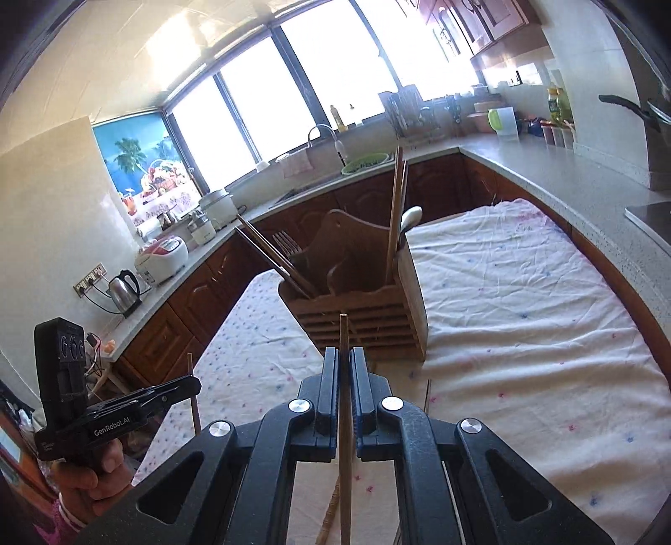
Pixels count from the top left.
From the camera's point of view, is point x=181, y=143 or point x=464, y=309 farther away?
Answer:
Point x=181, y=143
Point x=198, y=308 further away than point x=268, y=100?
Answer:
No
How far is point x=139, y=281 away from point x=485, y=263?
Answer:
Approx. 175 centimetres
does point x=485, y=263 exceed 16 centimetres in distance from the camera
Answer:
Yes
